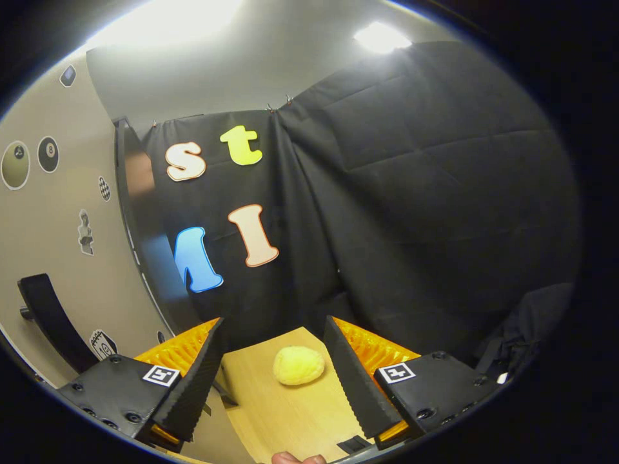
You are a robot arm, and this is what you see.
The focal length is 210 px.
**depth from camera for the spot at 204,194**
Roughly 819 millimeters from the viewpoint.

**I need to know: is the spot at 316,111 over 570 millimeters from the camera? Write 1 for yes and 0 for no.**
1

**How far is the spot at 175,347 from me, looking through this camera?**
83 millimeters.

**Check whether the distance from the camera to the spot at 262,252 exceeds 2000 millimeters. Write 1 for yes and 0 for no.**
0

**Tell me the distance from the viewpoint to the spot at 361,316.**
Approximately 850 millimeters.

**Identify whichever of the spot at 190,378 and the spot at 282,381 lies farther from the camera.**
The spot at 282,381, by depth.

